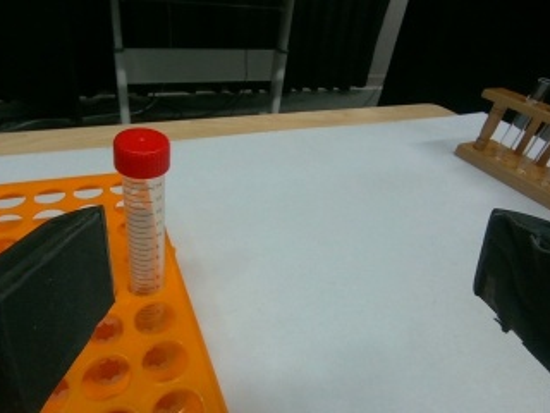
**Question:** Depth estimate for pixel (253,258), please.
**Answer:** Close to 27.6 centimetres.

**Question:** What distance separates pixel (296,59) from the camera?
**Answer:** 232.7 centimetres or so.

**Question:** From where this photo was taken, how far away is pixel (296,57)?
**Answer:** It's about 232.2 centimetres away.

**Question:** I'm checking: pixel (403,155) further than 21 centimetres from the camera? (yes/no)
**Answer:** Yes.

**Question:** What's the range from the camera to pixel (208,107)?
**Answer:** Its depth is about 207.1 centimetres.

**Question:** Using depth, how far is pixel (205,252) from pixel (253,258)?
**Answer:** approx 3.6 centimetres

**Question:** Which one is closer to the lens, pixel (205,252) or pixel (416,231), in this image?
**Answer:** Pixel (205,252) is closer.

